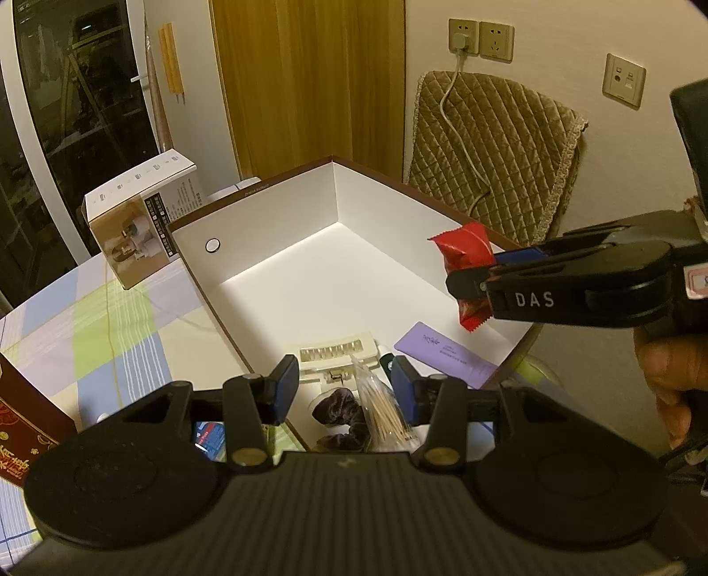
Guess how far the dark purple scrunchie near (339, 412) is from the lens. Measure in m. 0.26 m.
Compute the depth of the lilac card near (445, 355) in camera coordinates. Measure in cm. 32 cm.
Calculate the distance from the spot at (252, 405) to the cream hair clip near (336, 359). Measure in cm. 23 cm.
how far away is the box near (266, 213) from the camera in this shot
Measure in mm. 424 mm.
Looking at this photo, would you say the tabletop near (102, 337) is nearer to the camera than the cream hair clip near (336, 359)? Nope.
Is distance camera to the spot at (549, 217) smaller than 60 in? Yep.
